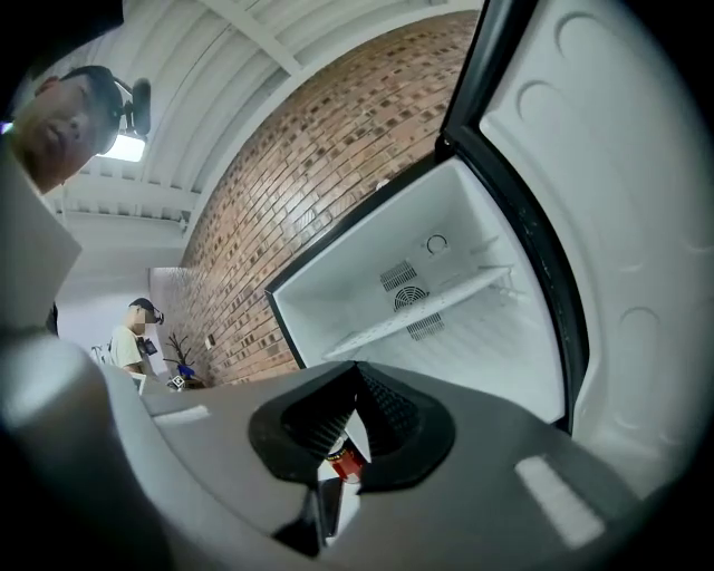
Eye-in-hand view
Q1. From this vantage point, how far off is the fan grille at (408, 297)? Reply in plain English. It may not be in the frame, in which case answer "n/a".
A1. Seen from the camera, the fan grille at (408, 297) lies at a depth of 40.1 centimeters.

